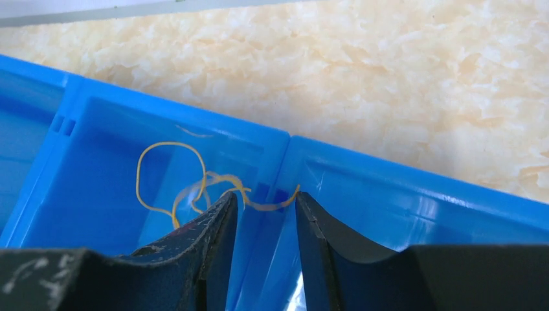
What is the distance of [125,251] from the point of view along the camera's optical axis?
10.34 inches

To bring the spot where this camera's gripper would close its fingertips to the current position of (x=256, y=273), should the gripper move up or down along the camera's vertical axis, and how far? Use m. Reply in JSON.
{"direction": "down", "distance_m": 0.038}

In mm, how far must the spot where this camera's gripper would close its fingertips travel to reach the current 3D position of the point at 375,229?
124

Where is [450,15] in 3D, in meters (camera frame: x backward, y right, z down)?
(-0.260, 0.166, -0.133)

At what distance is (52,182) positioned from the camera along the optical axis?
0.180 metres

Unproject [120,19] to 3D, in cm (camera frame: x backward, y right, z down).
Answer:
(-34.8, -19.3, -17.4)

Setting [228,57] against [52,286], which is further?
[228,57]

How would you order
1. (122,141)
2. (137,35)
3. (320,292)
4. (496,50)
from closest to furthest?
(320,292) < (122,141) < (496,50) < (137,35)

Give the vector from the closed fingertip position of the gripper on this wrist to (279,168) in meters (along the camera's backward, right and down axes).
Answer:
(0.000, 0.006, -0.015)

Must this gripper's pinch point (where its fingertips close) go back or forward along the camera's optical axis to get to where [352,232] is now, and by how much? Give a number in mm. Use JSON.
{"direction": "back", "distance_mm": 60}

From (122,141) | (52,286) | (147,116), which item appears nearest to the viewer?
(52,286)

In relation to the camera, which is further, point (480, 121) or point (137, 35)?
point (137, 35)

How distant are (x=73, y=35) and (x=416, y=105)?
1.377 ft

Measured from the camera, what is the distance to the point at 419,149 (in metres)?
0.242

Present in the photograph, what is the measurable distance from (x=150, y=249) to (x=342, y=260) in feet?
0.164

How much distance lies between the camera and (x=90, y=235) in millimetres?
220

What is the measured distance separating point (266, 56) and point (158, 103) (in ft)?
0.502

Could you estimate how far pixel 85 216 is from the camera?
211 mm

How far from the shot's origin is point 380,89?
0.260 m

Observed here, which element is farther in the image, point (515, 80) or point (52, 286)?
point (515, 80)

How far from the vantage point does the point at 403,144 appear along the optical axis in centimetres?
24.6

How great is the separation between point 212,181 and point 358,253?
8.51 inches

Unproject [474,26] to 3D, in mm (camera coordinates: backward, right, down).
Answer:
(-253, 183, -120)

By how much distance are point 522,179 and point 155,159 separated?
1.030ft

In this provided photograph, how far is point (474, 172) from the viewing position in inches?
9.03

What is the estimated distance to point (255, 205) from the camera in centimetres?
14.9

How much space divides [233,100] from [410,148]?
6.91 inches
